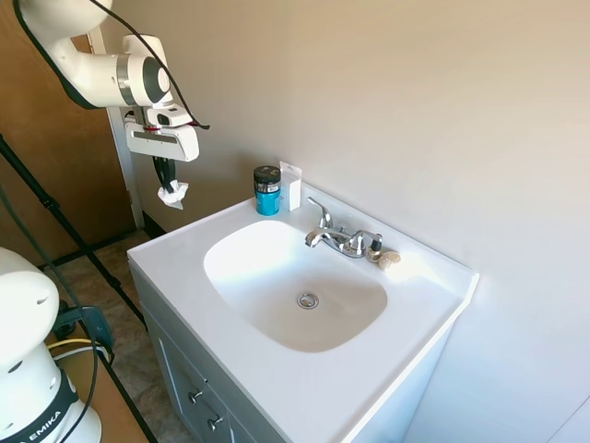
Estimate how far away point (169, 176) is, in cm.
88.0
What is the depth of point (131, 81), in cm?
66.7
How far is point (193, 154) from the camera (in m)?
0.819
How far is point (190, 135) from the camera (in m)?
0.806
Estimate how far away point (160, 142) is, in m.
0.829
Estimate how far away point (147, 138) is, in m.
0.845
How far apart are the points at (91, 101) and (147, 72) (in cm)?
12.5
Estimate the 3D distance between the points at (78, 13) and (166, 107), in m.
0.328
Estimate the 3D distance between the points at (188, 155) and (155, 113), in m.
0.109
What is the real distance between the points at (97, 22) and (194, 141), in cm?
33.6
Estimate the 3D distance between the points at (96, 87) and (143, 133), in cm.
18.7
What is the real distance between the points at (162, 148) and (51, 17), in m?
0.374
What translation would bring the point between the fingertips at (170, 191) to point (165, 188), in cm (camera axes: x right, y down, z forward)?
-0.7, -0.6, -1.2
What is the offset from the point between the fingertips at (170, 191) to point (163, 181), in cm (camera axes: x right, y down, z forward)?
-0.8, -2.3, -2.2
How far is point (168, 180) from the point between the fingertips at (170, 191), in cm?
4.0
